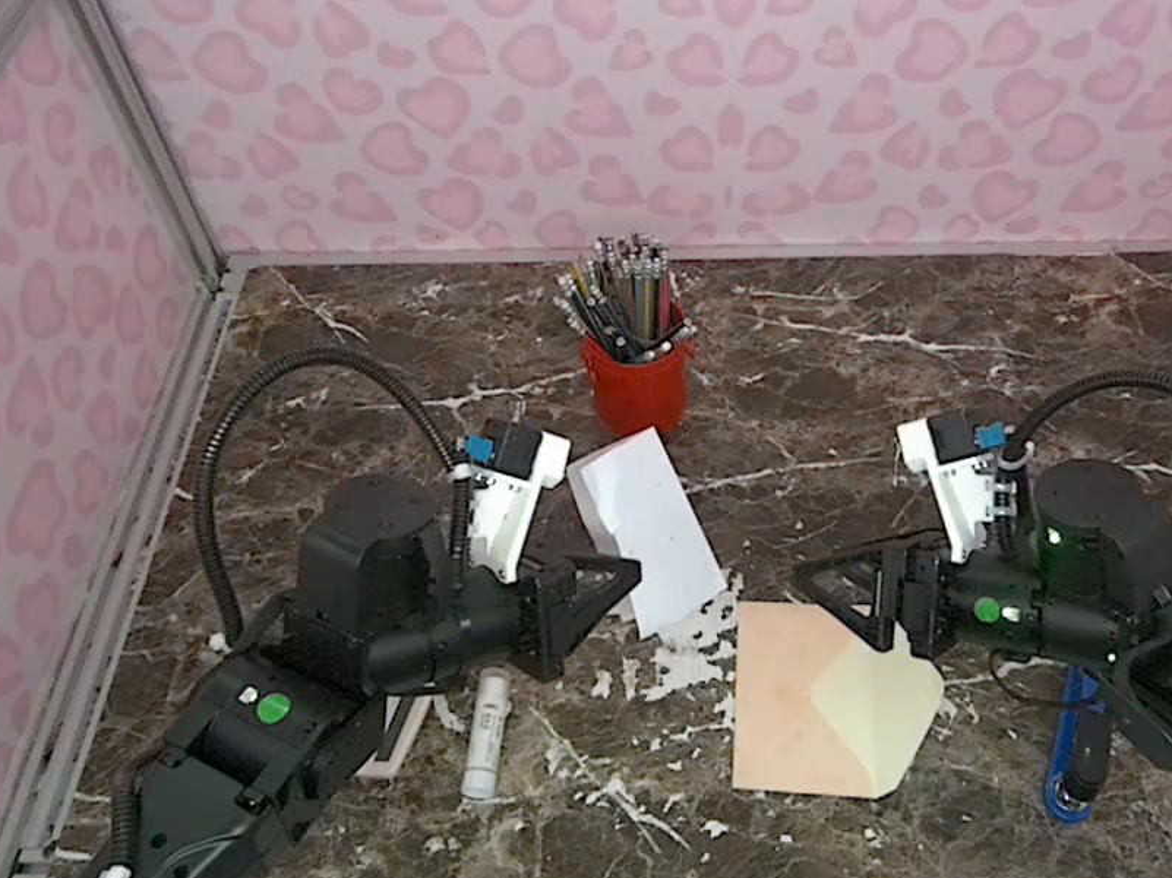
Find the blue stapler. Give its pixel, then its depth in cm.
(1057, 757), 86.9 cm
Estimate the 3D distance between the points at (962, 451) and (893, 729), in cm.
31.1
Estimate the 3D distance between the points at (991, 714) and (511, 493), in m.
0.482
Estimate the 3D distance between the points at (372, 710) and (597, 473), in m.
0.224
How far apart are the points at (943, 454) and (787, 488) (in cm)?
36.8
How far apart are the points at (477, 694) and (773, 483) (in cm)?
33.2
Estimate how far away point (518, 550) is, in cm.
63.8
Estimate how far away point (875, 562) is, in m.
0.661
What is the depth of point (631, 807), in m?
0.853
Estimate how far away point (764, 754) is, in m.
0.876
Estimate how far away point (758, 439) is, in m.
1.071
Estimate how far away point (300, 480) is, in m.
1.053
